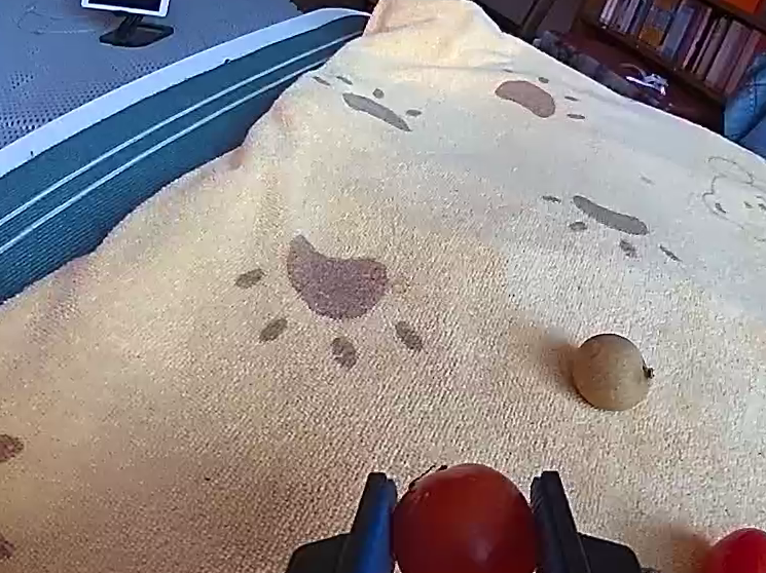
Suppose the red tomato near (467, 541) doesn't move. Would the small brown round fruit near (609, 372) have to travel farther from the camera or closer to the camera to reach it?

closer

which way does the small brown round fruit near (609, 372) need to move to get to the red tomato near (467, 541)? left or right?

left

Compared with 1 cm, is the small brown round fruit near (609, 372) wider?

yes

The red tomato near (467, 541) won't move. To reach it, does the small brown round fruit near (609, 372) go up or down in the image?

down

